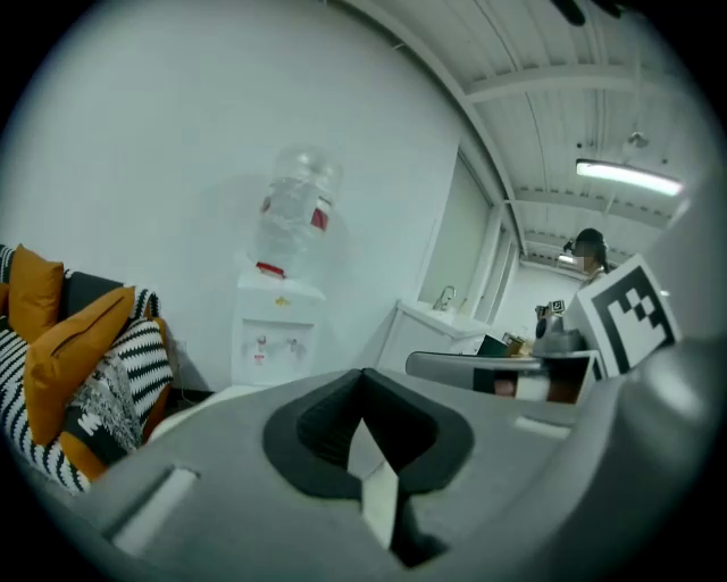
Query: Depth reading at the spot at pixel x=358, y=130? Reply in plain English.
Result: Somewhere near 30.4 inches.
Query: Is the distance from the camera to the spot at pixel x=486, y=235 greater than the distance to the spot at pixel x=293, y=233?
Result: yes
Query: Estimate how far from the lens the spot at pixel x=420, y=185 is. Reply in plain English.
Result: It's roughly 44.6 inches from the lens.
